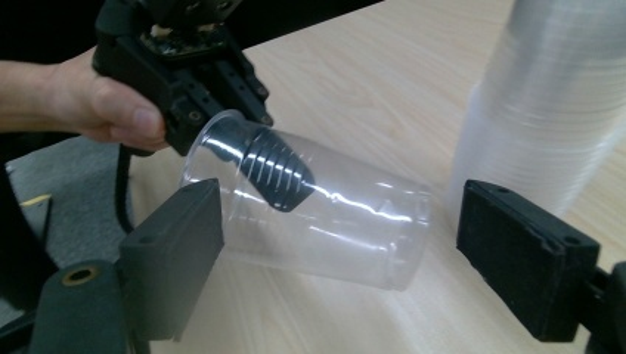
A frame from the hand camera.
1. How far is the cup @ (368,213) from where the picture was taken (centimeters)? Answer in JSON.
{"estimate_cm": 13.2}
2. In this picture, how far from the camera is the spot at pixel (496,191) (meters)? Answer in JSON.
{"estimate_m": 0.089}
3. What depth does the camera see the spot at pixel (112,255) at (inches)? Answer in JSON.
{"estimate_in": 37.7}
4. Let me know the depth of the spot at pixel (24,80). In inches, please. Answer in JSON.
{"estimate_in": 7.9}
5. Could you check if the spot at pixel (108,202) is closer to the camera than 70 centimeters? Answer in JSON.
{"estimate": false}
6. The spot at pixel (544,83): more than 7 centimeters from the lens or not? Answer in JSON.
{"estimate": true}
